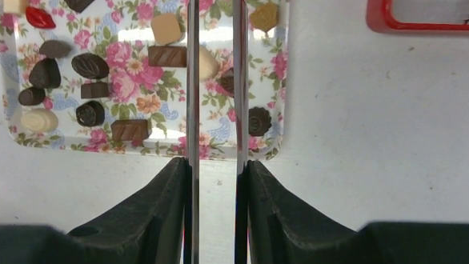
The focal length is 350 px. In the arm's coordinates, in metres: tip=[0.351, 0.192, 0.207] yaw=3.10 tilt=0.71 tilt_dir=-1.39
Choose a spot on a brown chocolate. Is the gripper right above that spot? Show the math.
Brown chocolate: at (129, 130)
Where the gripper would land: (255, 103)
Error right in the picture ≈ -0.124 m
Error up in the picture ≈ -0.027 m
Picture right, in the arm's axes = (cos(yaw), sin(yaw)) = (cos(3.10), sin(3.10)) = (-0.999, 0.042)
Picture up, in the arm's axes = (-sin(yaw), cos(yaw)) = (-0.042, -0.999)
Move = error right × picture right + error up × picture up = -0.124 × (-0.999, 0.042) + (-0.027) × (-0.042, -0.999) = (0.125, 0.022) m
Goal = tip + move = (0.351, 0.192) + (0.125, 0.022) = (0.476, 0.214) m
Length of the move = √(0.125² + 0.022²) = 0.127 m
Lined up (within 0.02 m)? 0.127 ≥ 0.02, so no
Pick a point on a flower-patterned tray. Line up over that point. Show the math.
Flower-patterned tray: at (108, 31)
Where the gripper would land: (255, 103)
Error right in the picture ≈ -0.148 m
Error up in the picture ≈ 0.070 m
Picture right, in the arm's axes = (cos(yaw), sin(yaw)) = (cos(3.10), sin(3.10)) = (-0.999, 0.042)
Picture up, in the arm's axes = (-sin(yaw), cos(yaw)) = (-0.042, -0.999)
Move = error right × picture right + error up × picture up = -0.148 × (-0.999, 0.042) + 0.070 × (-0.042, -0.999) = (0.145, -0.076) m
Goal = tip + move = (0.351, 0.192) + (0.145, -0.076) = (0.496, 0.116) m
Length of the move = √(0.145² + (-0.076)²) = 0.164 m
Lined up to begin with (within 0.02 m)? 0.164 ≥ 0.02, so no
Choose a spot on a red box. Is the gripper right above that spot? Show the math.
Red box: at (381, 22)
Where the gripper would land: (255, 103)
Error right in the picture ≈ 0.099 m
Error up in the picture ≈ 0.072 m
Picture right, in the arm's axes = (cos(yaw), sin(yaw)) = (cos(3.10), sin(3.10)) = (-0.999, 0.042)
Picture up, in the arm's axes = (-sin(yaw), cos(yaw)) = (-0.042, -0.999)
Move = error right × picture right + error up × picture up = 0.099 × (-0.999, 0.042) + 0.072 × (-0.042, -0.999) = (-0.102, -0.068) m
Goal = tip + move = (0.351, 0.192) + (-0.102, -0.068) = (0.249, 0.124) m
Length of the move = √((-0.102)² + (-0.068)²) = 0.123 m
Lined up (within 0.02 m)? 0.123 ≥ 0.02, so no
